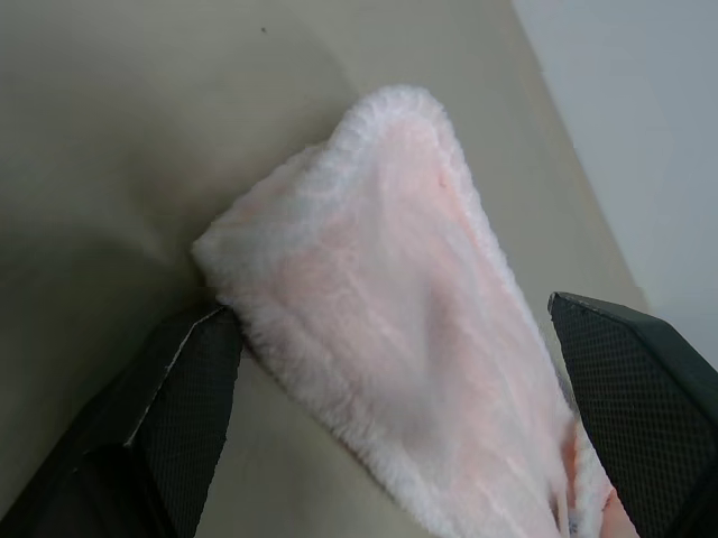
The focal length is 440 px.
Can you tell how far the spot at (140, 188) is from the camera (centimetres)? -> About 8.7 cm.
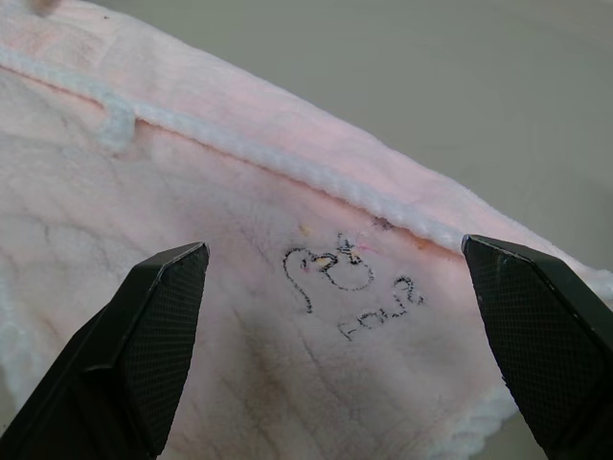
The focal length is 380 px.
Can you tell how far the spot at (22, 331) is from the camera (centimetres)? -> About 11.3 cm.
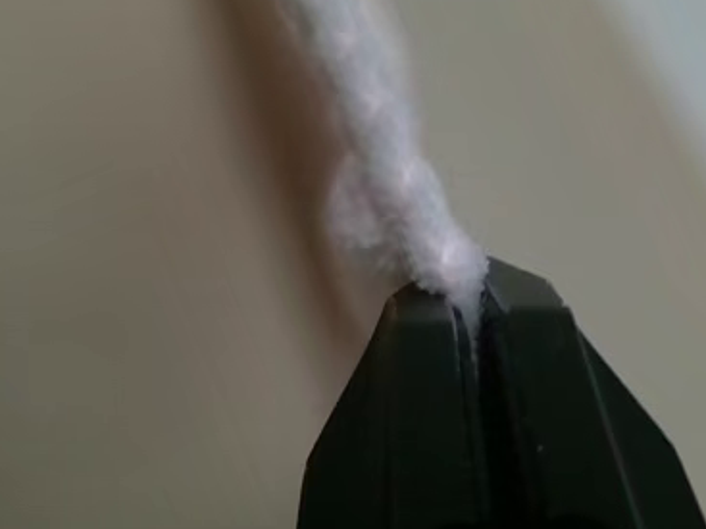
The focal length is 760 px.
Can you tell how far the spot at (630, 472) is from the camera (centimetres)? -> About 6.1 cm.
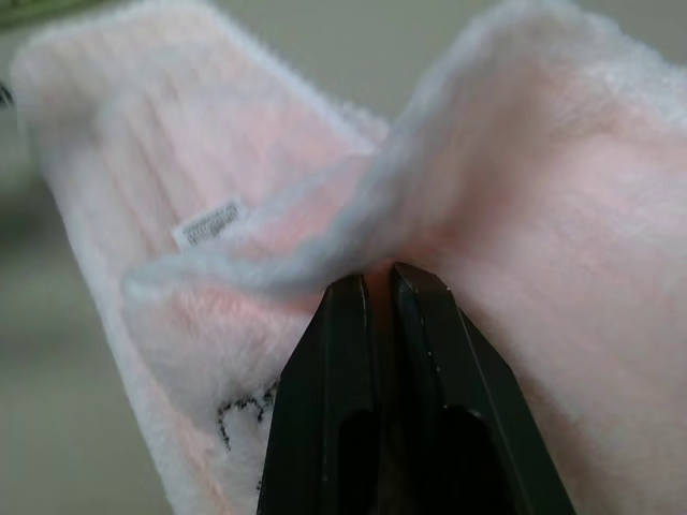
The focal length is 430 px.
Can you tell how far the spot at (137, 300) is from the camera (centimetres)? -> About 9.9 cm.
